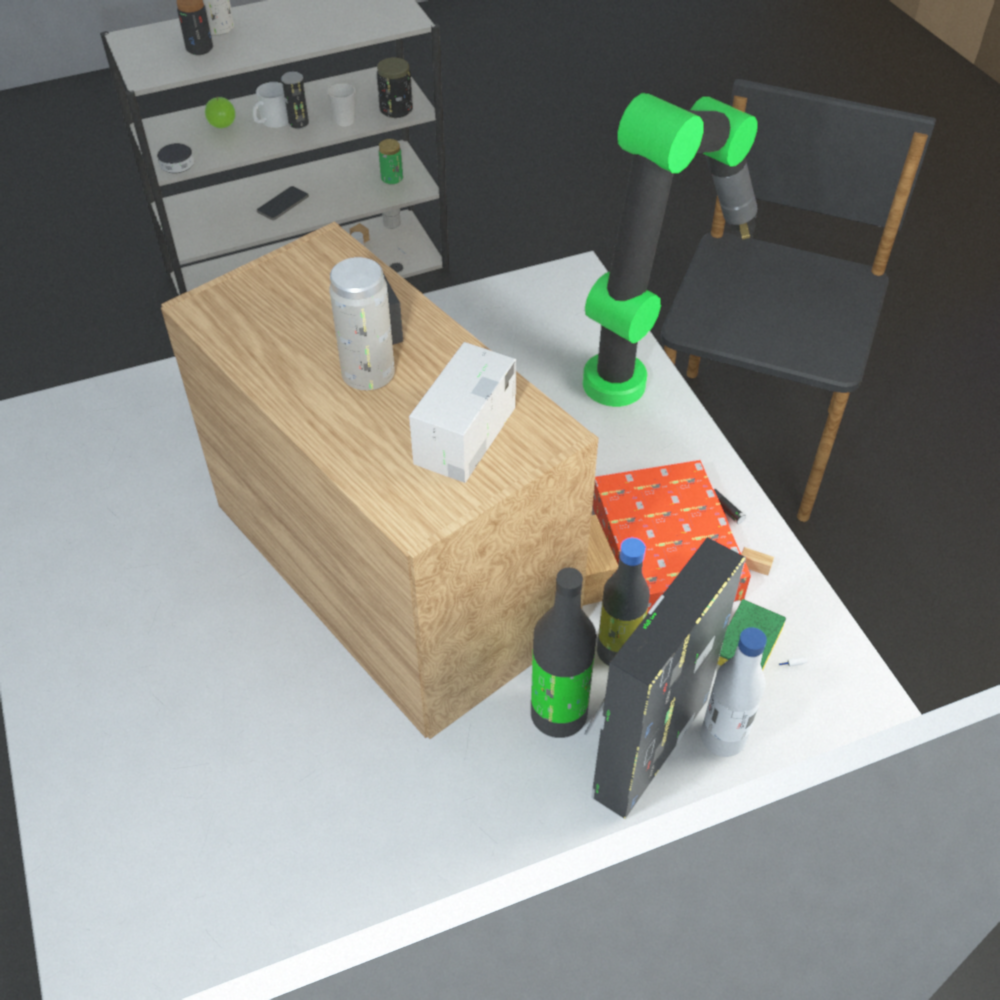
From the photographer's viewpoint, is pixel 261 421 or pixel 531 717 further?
pixel 531 717

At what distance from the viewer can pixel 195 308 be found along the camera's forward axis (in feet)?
4.794

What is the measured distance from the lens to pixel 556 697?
1434 millimetres

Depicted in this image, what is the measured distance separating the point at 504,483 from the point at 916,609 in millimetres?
1668

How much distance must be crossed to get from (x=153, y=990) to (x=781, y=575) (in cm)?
98.4

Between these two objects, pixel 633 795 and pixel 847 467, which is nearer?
pixel 633 795

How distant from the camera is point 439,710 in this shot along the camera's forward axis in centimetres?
147.6

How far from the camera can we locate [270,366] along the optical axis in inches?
54.88

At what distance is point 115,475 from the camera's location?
1802mm

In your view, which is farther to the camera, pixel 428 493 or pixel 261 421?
pixel 261 421

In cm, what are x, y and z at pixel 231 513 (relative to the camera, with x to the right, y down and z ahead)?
(-39.7, 2.0, 172.1)

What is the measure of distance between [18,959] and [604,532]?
137.2cm

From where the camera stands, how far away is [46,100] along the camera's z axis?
3977 millimetres

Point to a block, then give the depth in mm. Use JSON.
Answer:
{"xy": [758, 561], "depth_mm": 1664}

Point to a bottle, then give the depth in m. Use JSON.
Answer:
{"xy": [735, 697], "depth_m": 1.387}

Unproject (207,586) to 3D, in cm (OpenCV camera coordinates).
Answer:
(-41.9, 12.4, 166.6)

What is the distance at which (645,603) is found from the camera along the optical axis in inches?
58.24

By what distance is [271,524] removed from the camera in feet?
5.163

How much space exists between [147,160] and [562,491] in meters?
1.879
